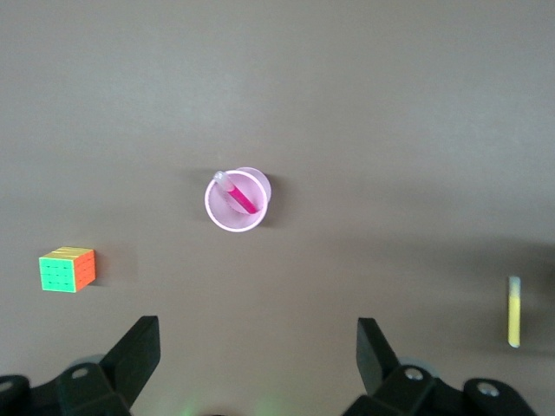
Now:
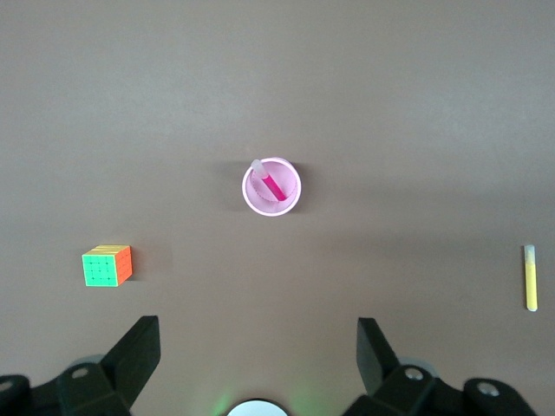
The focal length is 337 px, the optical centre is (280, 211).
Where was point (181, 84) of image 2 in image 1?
[152, 84]
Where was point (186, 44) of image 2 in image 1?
[159, 42]
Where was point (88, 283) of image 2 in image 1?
[44, 287]
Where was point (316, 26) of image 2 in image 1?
[298, 30]
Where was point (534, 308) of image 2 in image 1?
[516, 345]
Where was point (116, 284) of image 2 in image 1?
[74, 290]
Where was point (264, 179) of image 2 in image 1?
[230, 192]
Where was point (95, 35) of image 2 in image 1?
[64, 26]
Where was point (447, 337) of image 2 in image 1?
hidden
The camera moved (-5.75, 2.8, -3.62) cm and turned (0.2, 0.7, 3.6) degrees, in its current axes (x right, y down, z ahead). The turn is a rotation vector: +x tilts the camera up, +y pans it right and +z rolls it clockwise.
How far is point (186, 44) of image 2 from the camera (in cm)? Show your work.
Match in image 1: (159, 42)
Lens distortion: small
Corrected for the turn = (159, 42) rotated by (-0.2, -0.7, -3.6) degrees = (144, 51)
Parallax in x = 144 - 186 = -42 px
Pixels from centre = 144 - 280 = -136 px
Depth = (focal length × move right - pixels from centre × move ahead) / parallax = (337 × (-5.75) - (-136) × (-3.62)) / (-42) = (-1937.75 - 492.32) / (-42) = -2430.07 / (-42) = 57.9 cm
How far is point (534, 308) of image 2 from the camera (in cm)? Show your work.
Match in image 1: (516, 345)
Lens distortion: small
Corrected for the turn = (516, 345) rotated by (-0.2, -0.7, -3.6) degrees = (518, 330)
Parallax in y = 330 - 308 = 22 px
Pixels from centre = 330 - 211 = 119 px
Depth = (focal length × move down - pixels from centre × move ahead) / parallax = (337 × 2.8 - 119 × (-3.62)) / 22 = (943.6 - (-430.78)) / 22 = 1374.38 / 22 = 62.5 cm
